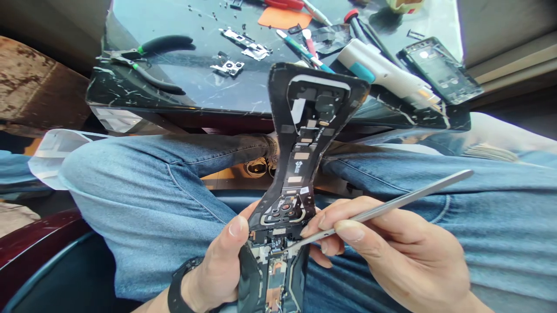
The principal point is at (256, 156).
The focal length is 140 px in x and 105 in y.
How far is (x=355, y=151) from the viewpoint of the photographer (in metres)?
0.323

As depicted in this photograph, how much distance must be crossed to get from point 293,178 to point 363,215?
6.4 cm

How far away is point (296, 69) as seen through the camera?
74mm

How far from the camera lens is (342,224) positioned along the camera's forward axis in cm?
10.0

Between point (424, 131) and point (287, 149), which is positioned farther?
point (424, 131)

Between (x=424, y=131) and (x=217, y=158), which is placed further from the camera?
(x=424, y=131)

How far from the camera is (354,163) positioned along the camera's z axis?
0.954 feet

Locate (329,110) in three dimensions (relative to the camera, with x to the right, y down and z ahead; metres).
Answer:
(0.041, -0.034, 0.076)

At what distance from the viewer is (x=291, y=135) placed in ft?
0.305

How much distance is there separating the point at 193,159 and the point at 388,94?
360 millimetres

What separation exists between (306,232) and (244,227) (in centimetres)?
6.1

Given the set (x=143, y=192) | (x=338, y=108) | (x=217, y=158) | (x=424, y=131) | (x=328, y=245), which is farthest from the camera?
(x=424, y=131)

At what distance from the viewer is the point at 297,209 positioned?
130mm

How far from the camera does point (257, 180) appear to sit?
0.776 metres

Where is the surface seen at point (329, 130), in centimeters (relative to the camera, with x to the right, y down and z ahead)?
(5.4, -2.5, 9.9)

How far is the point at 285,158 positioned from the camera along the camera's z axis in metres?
0.101

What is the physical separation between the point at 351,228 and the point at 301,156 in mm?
77

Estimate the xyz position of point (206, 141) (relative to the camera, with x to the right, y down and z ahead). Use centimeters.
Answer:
(-11.4, -4.6, 30.9)

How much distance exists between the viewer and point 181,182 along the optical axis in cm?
24.4

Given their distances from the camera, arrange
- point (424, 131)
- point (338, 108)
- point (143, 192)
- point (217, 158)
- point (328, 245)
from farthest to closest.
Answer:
point (424, 131), point (217, 158), point (143, 192), point (328, 245), point (338, 108)

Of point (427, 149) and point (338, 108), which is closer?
point (338, 108)

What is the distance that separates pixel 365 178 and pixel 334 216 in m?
0.211

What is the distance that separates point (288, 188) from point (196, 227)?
18.2 centimetres
